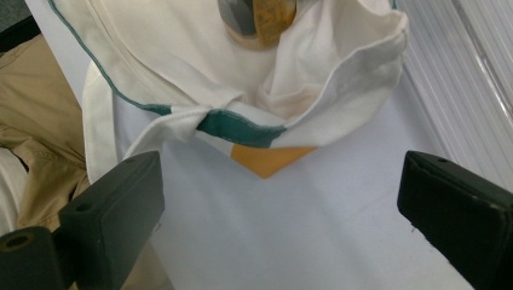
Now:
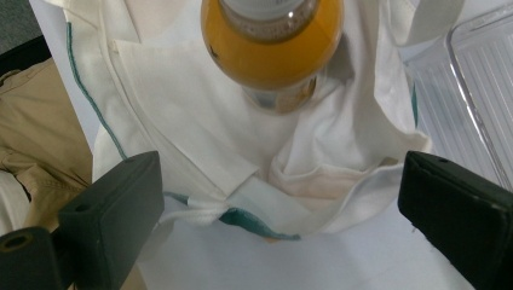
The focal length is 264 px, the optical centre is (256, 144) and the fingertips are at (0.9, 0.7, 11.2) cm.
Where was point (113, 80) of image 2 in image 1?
[91, 14]
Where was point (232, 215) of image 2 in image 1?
[216, 119]
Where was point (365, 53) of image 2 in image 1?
out of view
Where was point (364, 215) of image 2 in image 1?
[352, 125]
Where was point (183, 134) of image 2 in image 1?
[166, 66]
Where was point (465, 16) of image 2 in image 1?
out of view
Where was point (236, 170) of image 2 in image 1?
[221, 93]
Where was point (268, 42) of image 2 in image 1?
out of view
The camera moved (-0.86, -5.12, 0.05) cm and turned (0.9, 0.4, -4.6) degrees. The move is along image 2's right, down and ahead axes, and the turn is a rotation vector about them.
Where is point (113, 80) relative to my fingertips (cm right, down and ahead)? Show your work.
Match in image 1: (91, 14)
Lens distortion: small
Corrected for the turn = (91, 14) rotated by (-0.9, -0.4, 4.6) degrees = (101, 6)
Parallax in y = 6 − 80 = -74 px
Pixels from centre = 6 − 144 = -138 px
Depth = (focal length × move down − pixels from centre × move ahead) / parallax = (264 × (-5.12) − (-138) × 0.05) / (-74) = (-1351.68 − (-6.9)) / (-74) = -1344.78 / (-74) = 18.2 cm
Right of the camera = (x − centre x) × depth / focal length = (113 − 256) × 18.2 / 264 = -9.9 cm
Down from the camera = (y − centre y) × depth / focal length = (80 − 144) × 18.2 / 264 = -4.4 cm
From the fingertips = (right, down, depth) − fingertips = (-9.9, -4.4, 18.2) − (0.9, 0.7, 11.2) = (-10.8, -5.1, 7.0) cm
Between the fingers? no
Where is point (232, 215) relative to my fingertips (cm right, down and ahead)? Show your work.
Match in image 1: (216, 119)
Lens distortion: small
Corrected for the turn = (216, 119) rotated by (-0.9, -0.4, 4.6) degrees = (216, 120)
Parallax in y = 120 − 215 = -95 px
Pixels from centre = 120 − 144 = -24 px
Depth = (focal length × move down − pixels from centre × move ahead) / parallax = (264 × (-5.12) − (-24) × 0.05) / (-95) = (-1351.68 − (-1.2)) / (-95) = -1350.48 / (-95) = 14.2 cm
Right of the camera = (x − centre x) × depth / focal length = (232 − 256) × 14.2 / 264 = -1.3 cm
Down from the camera = (y − centre y) × depth / focal length = (215 − 144) × 14.2 / 264 = 3.8 cm
From the fingertips = (right, down, depth) − fingertips = (-1.3, 3.8, 14.2) − (0.9, 0.7, 11.2) = (-2.2, 3.1, 3.0) cm
Between the fingers? no
